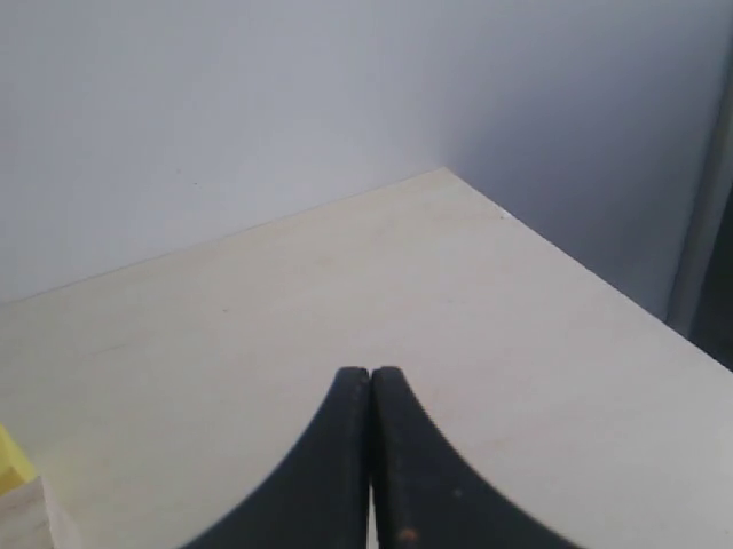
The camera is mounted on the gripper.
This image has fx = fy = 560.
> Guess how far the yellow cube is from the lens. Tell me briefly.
Estimated at 391mm.
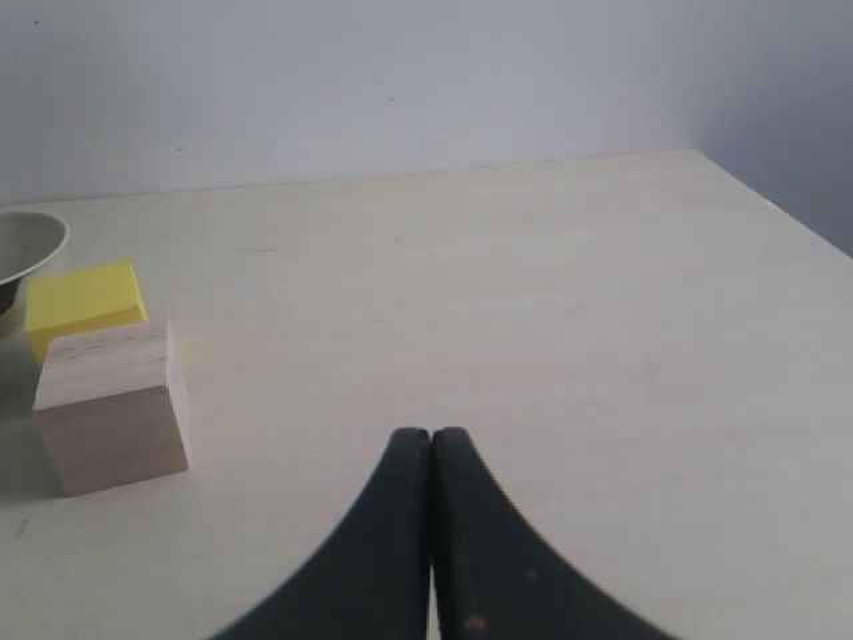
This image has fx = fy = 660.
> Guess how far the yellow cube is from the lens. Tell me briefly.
Estimated at 389mm.
